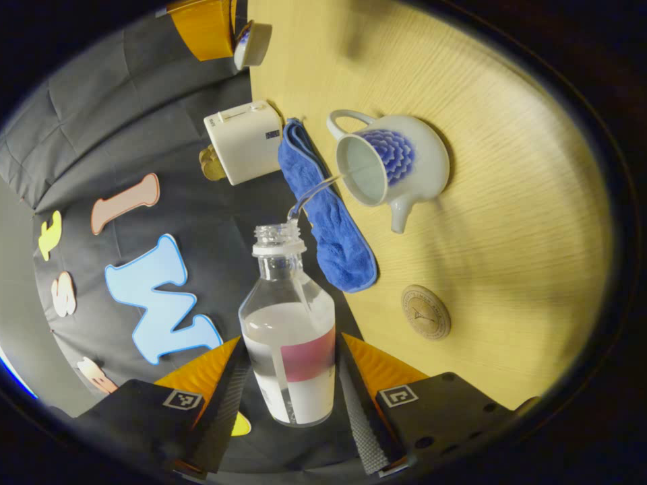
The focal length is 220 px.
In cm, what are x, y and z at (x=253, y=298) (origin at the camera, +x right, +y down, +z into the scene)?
(-3.8, 3.6, 11.1)

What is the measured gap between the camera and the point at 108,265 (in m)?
0.382

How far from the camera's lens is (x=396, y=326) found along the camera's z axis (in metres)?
0.356

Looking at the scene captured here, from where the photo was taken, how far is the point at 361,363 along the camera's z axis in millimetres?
98

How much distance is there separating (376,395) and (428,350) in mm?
285

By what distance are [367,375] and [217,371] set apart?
0.247 ft

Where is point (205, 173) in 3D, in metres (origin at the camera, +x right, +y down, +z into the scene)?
(-0.278, -0.195, 0.442)

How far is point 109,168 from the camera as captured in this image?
15.60 inches

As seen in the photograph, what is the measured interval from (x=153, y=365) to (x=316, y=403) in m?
0.575

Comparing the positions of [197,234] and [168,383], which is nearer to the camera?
[168,383]

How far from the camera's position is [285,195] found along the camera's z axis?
540mm

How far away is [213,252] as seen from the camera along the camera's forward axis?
47.4cm

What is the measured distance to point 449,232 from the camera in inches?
7.02

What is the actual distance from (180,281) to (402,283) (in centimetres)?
48.2

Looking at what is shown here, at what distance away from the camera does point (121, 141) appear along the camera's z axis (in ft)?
1.133

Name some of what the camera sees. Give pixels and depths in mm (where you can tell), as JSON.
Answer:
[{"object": "blue towel", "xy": [327, 215]}, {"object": "clear water bottle", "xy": [290, 337]}, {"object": "open white teapot", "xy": [394, 165]}, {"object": "round wooden coaster", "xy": [425, 312], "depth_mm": 259}, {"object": "teapot lid", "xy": [254, 42]}]

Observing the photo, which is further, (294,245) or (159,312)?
(159,312)

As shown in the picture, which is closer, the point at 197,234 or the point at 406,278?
the point at 406,278
